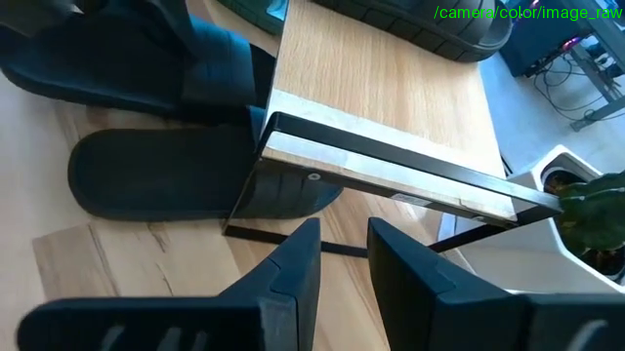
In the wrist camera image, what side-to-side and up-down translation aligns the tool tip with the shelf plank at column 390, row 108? 4.7 cm right, 1.8 cm up
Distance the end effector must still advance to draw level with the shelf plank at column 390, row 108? 16.3 cm
